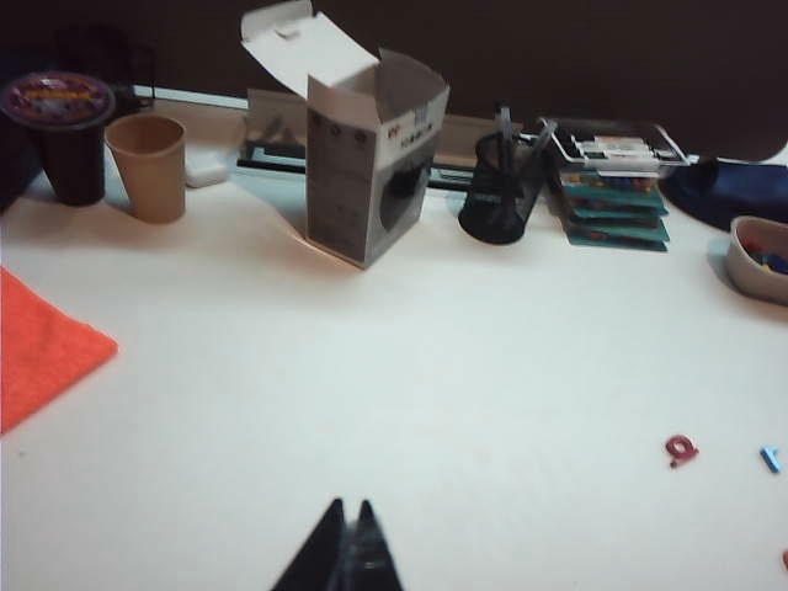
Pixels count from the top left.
Given the paper cup seen at x=149, y=166 and the orange cloth seen at x=43, y=351, return the one farther from the camera. -> Between the orange cloth seen at x=43, y=351 and the paper cup seen at x=149, y=166, the one that lies farther from the camera is the paper cup.
What is the longest dimension of the paper cup seen at x=149, y=166? I need it in millimeters. -> At its longest, the paper cup seen at x=149, y=166 measures roughly 111 mm.
